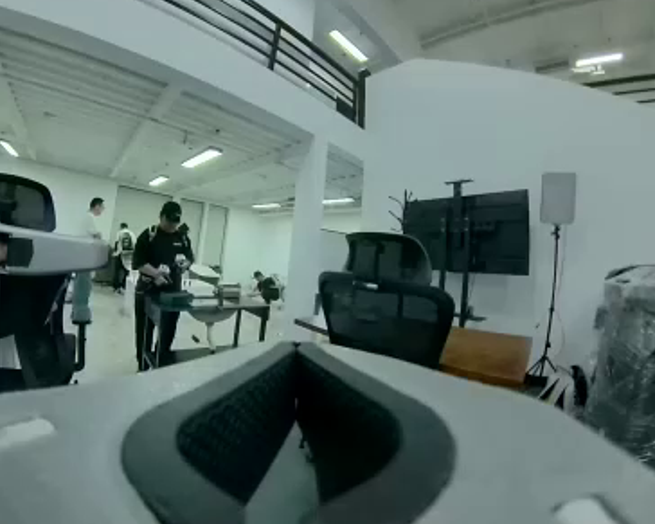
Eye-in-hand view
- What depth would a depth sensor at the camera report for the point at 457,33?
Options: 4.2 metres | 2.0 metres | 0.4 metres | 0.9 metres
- 4.2 metres
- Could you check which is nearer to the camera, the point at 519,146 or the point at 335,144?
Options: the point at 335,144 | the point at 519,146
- the point at 519,146
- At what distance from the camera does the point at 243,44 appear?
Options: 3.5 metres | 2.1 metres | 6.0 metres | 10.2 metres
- 2.1 metres
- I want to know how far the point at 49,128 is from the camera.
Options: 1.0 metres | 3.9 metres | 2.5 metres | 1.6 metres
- 2.5 metres
